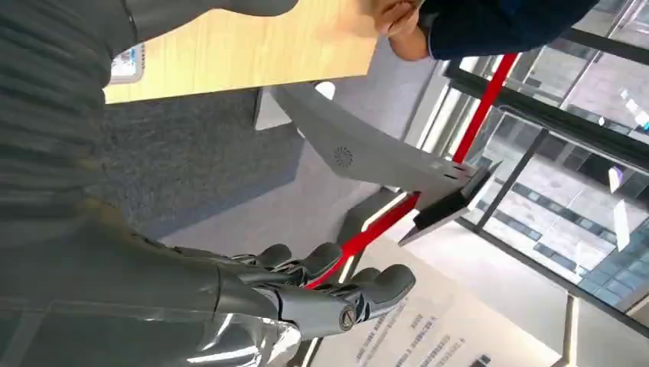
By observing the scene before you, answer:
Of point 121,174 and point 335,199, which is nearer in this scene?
point 121,174

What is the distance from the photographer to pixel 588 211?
10.391 feet

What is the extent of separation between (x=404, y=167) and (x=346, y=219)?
2333 millimetres

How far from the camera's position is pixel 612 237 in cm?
311.7

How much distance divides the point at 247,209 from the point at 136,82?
68.53 inches

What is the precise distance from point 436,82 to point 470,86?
13.20 inches

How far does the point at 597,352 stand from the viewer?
260.6cm

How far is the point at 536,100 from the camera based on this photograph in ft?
9.443

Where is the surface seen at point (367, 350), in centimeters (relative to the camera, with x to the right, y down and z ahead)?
(51.1, 197.7, 395.3)

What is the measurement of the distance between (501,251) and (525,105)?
1531 millimetres

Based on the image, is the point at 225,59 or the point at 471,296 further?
the point at 471,296

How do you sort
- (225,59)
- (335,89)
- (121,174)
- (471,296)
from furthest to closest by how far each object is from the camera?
(471,296), (335,89), (121,174), (225,59)

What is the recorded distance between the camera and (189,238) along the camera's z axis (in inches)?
67.72

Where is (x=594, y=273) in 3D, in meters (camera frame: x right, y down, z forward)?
(2.675, 0.870, 3.255)

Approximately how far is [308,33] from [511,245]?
12.695 ft

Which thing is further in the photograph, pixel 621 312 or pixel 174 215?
pixel 621 312

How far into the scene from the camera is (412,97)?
3.047 meters

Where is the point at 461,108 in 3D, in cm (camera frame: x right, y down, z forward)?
(165.0, -93.1, 398.0)

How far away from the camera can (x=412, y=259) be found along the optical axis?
10.570ft

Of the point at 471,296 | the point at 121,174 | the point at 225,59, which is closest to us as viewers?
the point at 225,59

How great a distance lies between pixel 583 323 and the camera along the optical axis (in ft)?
9.377

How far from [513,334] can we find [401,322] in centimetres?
111.5

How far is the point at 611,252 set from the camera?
3.148 m
